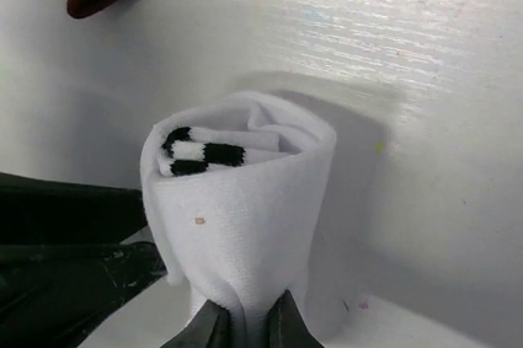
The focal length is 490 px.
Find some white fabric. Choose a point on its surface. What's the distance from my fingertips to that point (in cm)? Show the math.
Where the fingertips would meet: at (253, 300), depth ≈ 14.9 cm
White fabric: at (231, 230), depth ≈ 11.5 cm
Forward = object depth - fingertip depth = 11.5 - 14.9 = -3.4 cm
Right of the fingertips ≈ -0.4 cm
Down from the fingertips ≈ -2.1 cm
Total distance = √(forward² + right² + down²) = √((-3.4)² + (-0.4)² + (-2.1)²) = 4.0 cm
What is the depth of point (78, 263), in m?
0.147
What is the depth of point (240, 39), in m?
0.143
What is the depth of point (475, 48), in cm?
11.3
